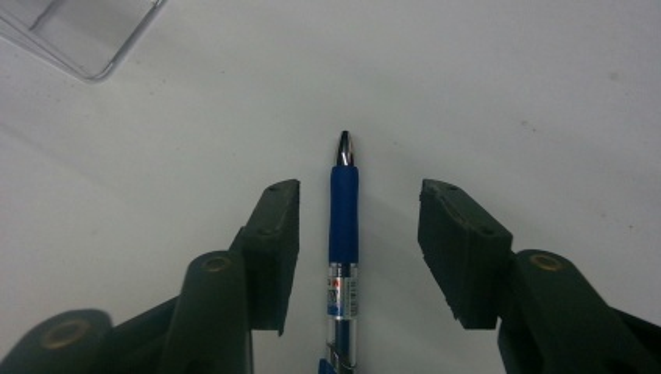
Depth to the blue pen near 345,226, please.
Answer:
133 millimetres
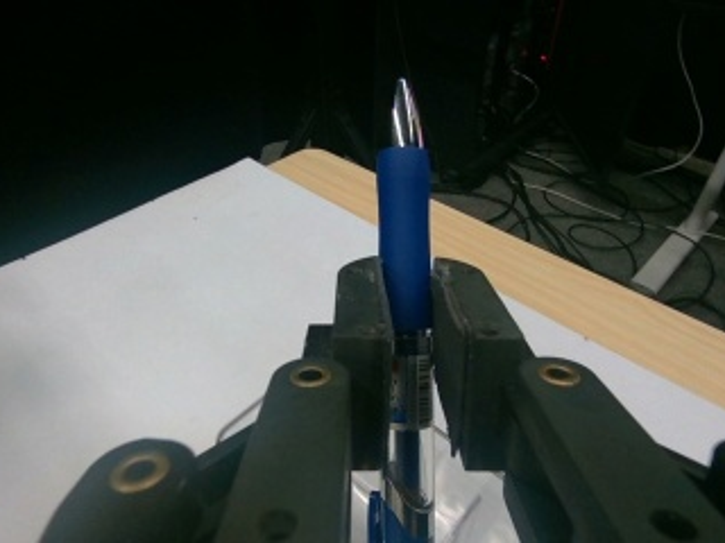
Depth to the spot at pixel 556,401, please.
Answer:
64 millimetres
